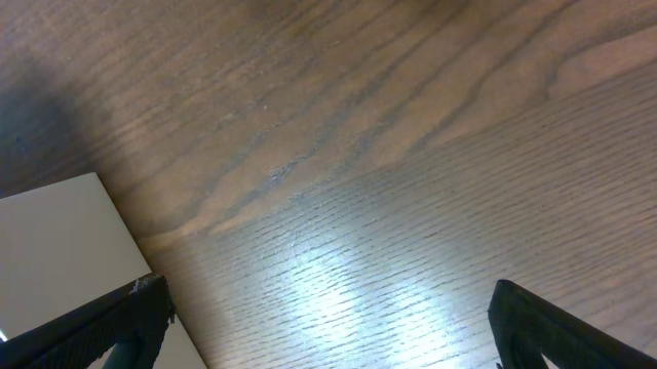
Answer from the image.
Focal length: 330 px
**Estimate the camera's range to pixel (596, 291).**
Looks like 0.203 meters.

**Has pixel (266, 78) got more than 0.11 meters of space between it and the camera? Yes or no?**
yes

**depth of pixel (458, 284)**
I'd say 0.214 meters.

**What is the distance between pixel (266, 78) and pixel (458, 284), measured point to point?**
It comes to 0.176 meters.

